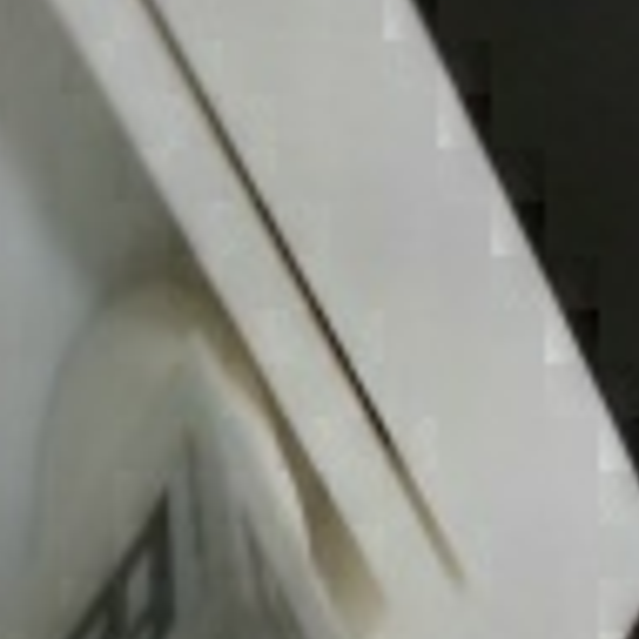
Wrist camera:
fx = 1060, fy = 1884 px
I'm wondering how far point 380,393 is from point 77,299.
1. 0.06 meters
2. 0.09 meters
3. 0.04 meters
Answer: 3
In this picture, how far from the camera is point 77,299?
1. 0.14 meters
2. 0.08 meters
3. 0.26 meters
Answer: 1
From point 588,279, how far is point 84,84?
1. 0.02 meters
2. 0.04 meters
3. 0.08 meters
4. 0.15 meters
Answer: 3
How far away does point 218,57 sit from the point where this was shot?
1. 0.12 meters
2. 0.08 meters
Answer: 1
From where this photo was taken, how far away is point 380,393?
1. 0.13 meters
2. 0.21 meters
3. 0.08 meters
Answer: 1
